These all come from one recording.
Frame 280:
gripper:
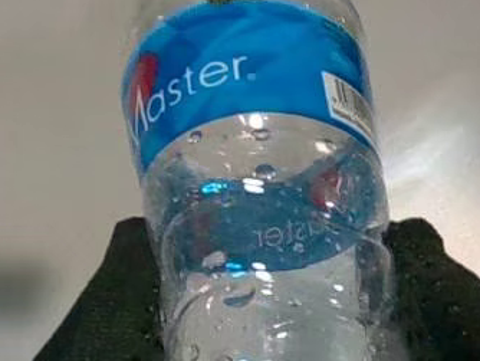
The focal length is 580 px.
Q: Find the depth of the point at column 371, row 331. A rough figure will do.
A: ~8 centimeters
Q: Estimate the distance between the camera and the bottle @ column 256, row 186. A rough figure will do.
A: ~9 centimeters
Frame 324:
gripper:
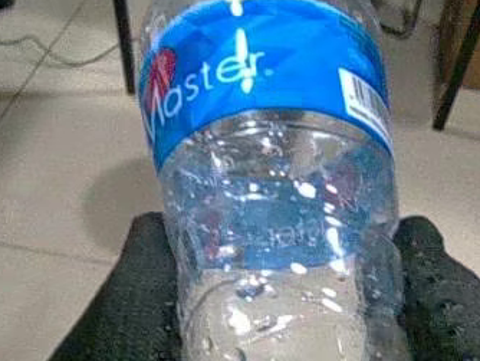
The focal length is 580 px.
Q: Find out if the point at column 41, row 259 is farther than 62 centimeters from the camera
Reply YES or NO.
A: YES
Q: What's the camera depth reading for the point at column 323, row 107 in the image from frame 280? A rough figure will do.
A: ~10 centimeters
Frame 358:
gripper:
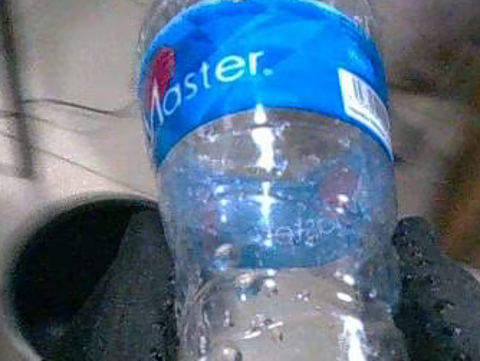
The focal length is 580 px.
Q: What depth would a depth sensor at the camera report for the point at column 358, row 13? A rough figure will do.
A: ~11 centimeters
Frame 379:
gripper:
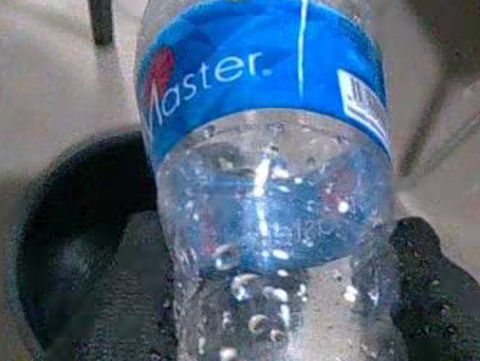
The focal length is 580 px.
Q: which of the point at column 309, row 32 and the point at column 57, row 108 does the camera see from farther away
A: the point at column 57, row 108
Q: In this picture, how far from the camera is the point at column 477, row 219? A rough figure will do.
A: ~79 centimeters
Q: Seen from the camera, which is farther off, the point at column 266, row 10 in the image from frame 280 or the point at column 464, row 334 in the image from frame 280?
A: the point at column 266, row 10 in the image from frame 280
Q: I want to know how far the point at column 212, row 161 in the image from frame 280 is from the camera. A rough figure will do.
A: ~9 centimeters
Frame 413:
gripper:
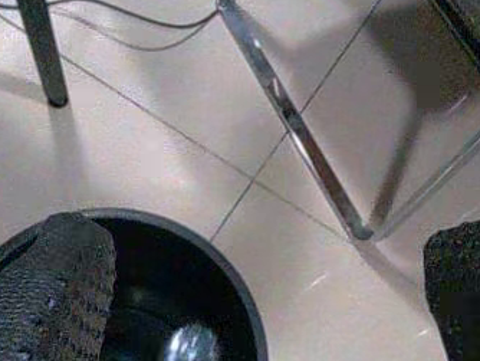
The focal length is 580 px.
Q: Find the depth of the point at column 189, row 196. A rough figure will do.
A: ~75 centimeters
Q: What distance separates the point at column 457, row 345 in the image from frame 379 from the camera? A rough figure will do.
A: ~7 centimeters
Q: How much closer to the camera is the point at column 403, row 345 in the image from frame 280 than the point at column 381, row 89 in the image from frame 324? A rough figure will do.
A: 2 centimeters
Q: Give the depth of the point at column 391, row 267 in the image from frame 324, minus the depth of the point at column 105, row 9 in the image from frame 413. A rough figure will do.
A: -75 centimeters
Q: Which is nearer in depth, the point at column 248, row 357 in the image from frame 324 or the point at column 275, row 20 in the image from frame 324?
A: the point at column 248, row 357 in the image from frame 324
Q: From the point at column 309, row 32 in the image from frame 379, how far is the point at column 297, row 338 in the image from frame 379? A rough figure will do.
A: ~5 centimeters
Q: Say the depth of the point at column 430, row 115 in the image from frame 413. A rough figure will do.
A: ~85 centimeters
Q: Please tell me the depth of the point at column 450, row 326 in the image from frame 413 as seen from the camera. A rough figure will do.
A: ~9 centimeters
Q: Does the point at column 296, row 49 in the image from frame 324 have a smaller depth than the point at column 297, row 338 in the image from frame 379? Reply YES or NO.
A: NO
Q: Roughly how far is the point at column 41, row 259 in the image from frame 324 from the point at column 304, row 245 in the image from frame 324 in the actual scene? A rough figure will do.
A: ~97 centimeters
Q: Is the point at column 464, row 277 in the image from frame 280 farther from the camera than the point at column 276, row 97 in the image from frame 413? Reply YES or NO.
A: NO
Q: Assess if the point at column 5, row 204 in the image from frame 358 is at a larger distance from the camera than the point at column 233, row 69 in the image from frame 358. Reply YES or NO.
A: YES
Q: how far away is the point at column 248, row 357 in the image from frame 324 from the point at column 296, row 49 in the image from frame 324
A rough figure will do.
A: ~5 centimeters
